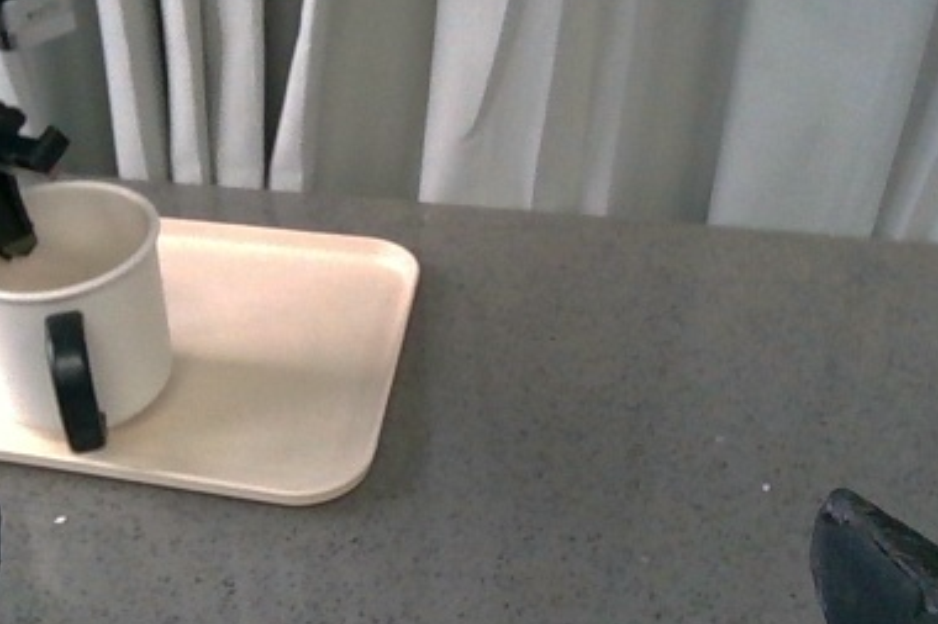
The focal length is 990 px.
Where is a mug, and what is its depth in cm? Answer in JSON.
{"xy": [70, 319], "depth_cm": 40.9}
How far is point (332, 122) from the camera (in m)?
0.665
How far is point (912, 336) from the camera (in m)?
0.537
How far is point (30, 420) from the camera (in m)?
0.465
